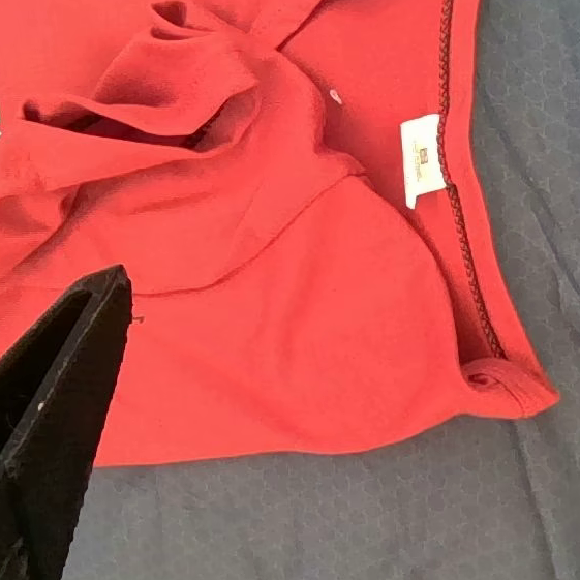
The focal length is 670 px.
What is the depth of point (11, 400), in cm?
8.6
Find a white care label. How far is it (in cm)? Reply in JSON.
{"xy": [422, 171], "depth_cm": 22.8}
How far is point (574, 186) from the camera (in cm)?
22.3
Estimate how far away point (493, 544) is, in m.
0.249
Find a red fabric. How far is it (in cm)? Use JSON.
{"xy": [178, 163], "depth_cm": 26.1}
